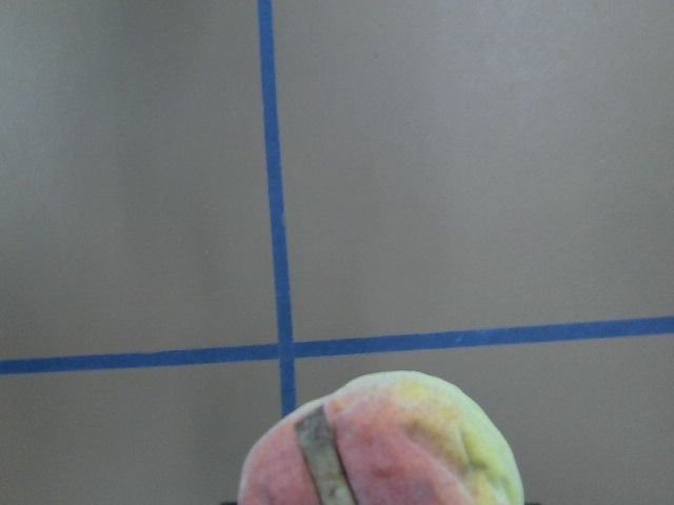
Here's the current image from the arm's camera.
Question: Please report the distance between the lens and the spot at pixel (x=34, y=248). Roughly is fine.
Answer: Roughly 35 cm

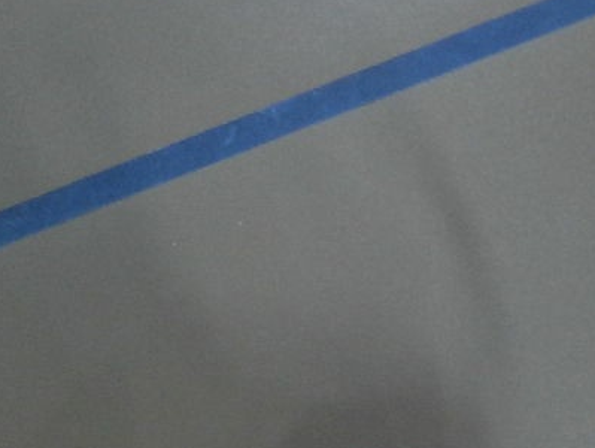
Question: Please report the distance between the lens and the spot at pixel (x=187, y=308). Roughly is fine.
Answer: Roughly 20 cm

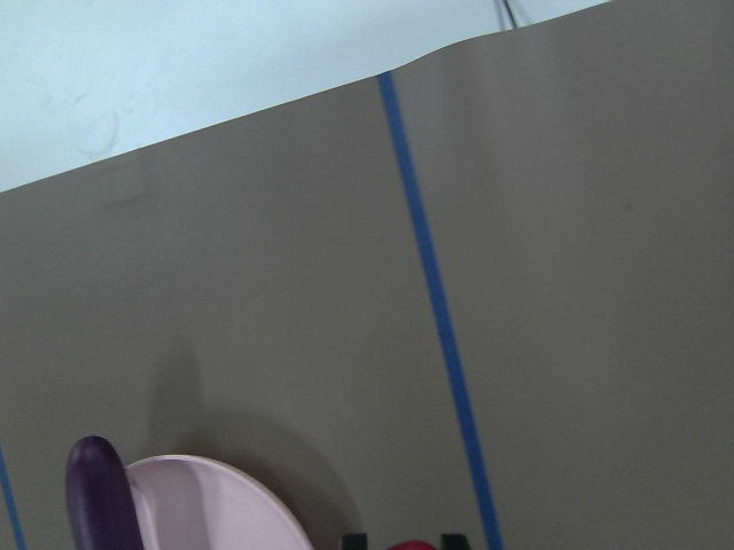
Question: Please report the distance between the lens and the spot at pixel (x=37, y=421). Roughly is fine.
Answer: Roughly 44 cm

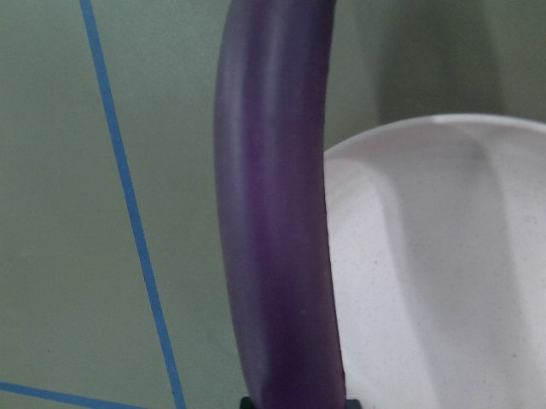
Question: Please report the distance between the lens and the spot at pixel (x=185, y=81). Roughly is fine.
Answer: Roughly 25 cm

